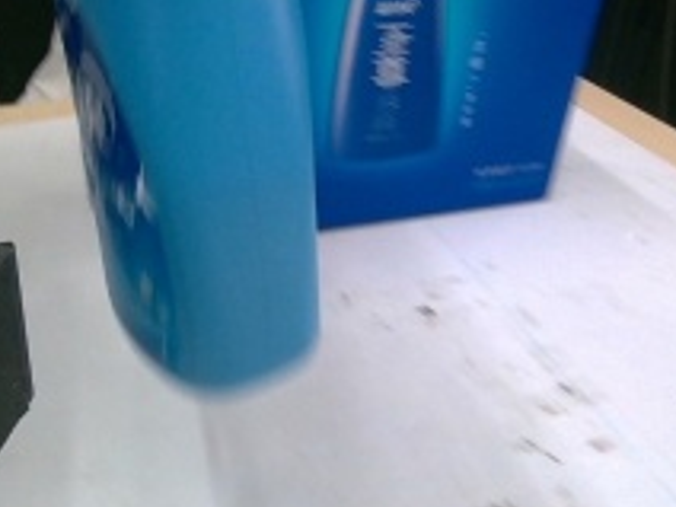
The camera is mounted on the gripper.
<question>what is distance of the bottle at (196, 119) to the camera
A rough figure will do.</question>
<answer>approx. 0.13 m</answer>
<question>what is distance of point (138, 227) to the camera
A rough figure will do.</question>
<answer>approx. 0.14 m</answer>
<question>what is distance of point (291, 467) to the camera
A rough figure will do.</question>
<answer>approx. 0.27 m</answer>
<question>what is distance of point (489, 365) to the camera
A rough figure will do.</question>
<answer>approx. 0.32 m</answer>
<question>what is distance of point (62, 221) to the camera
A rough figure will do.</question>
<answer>approx. 0.41 m</answer>
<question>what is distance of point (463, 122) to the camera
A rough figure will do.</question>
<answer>approx. 0.40 m</answer>
